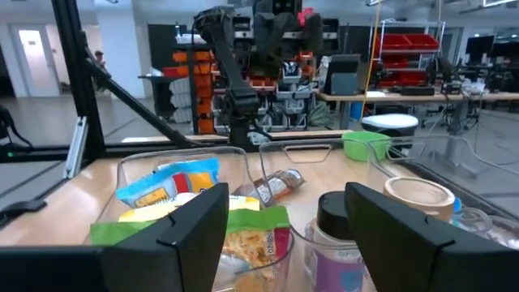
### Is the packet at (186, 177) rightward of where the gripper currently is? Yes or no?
No

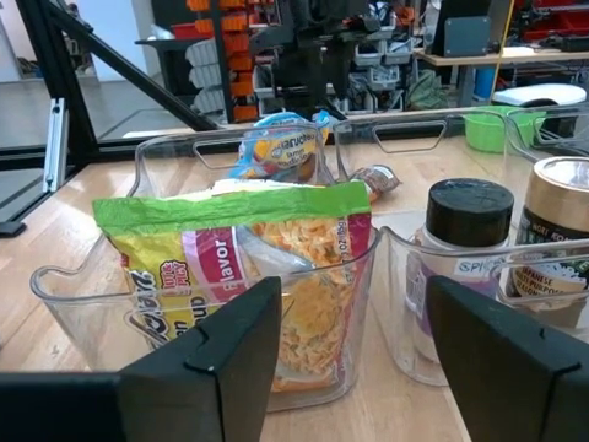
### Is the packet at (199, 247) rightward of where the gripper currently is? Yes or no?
No

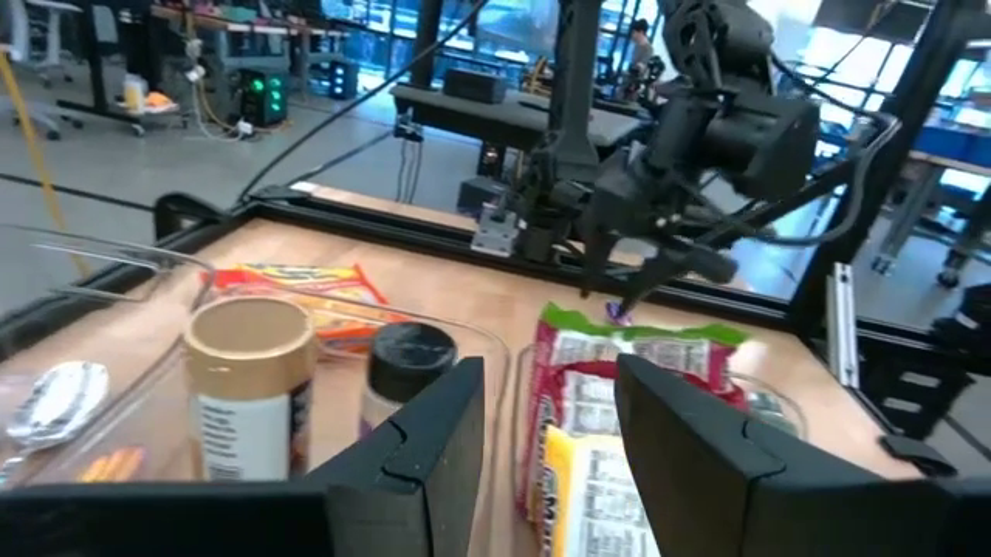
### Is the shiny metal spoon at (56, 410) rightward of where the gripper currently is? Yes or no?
No

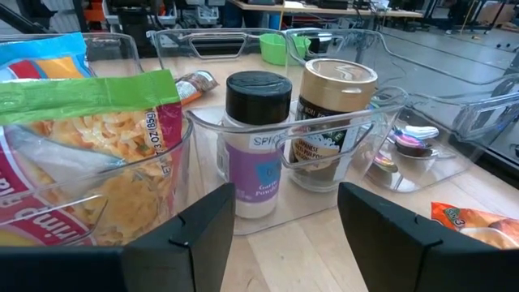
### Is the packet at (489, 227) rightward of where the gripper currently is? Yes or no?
Yes

